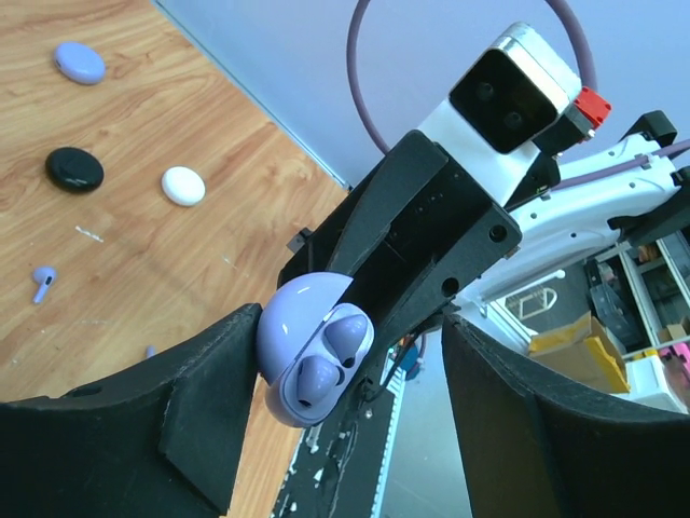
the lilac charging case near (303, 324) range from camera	13 centimetres
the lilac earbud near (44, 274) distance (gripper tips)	33 centimetres
